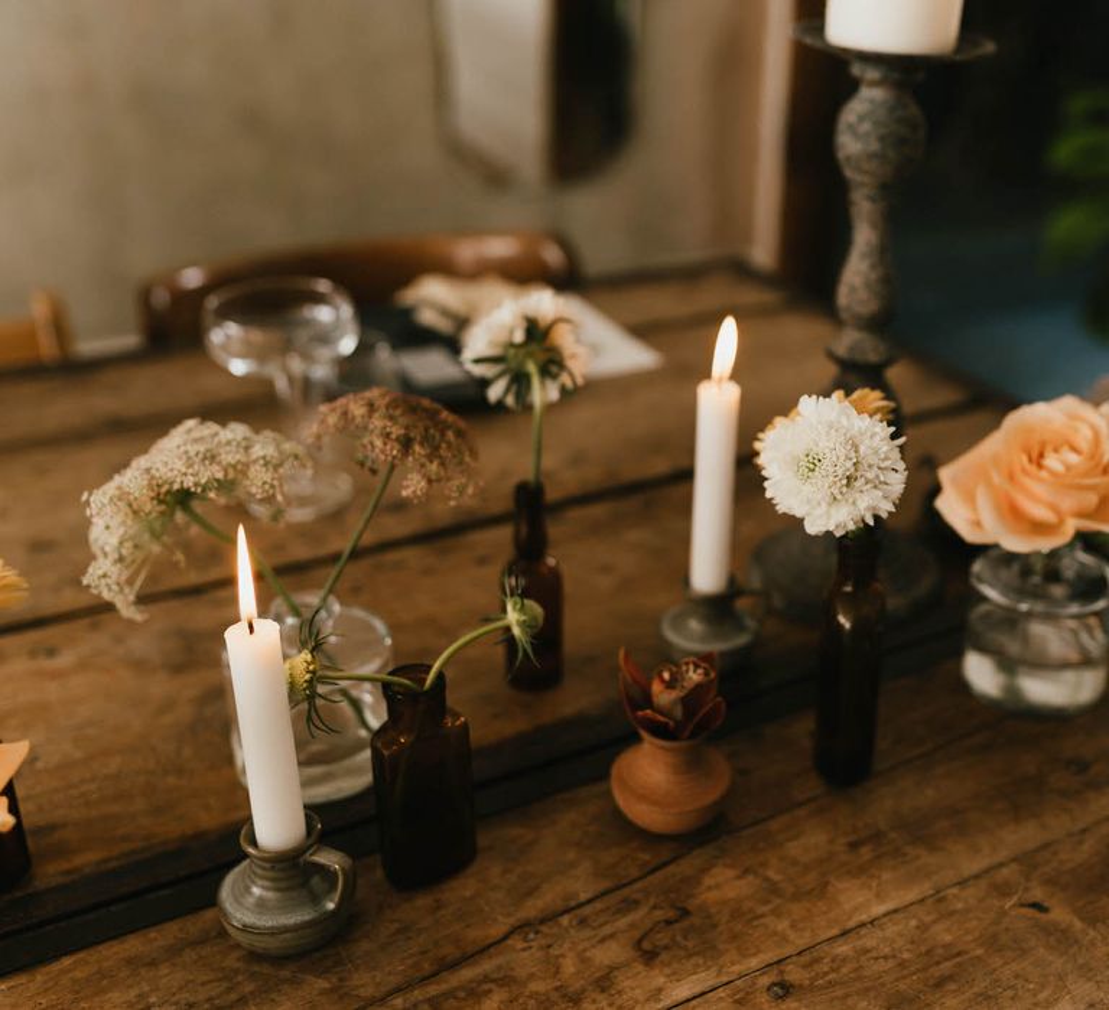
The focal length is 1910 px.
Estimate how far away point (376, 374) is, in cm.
116.7
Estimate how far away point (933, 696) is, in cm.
90.2
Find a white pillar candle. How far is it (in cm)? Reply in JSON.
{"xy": [264, 719], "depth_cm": 70.8}
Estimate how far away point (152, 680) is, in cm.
91.4
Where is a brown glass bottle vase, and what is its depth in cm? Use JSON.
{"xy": [849, 662], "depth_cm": 81.6}
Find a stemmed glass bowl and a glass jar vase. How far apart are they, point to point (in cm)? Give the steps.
Stemmed glass bowl: at (290, 361), depth ≈ 109.8 cm
Glass jar vase: at (344, 714), depth ≈ 83.5 cm
Difference in the image plane ≈ 18.4 cm
Depth difference = 109.8 - 83.5 = 26.3 cm
Distance = √(difference in the image plane² + depth difference²) = √(18.4² + 26.3²) = 32.1 cm
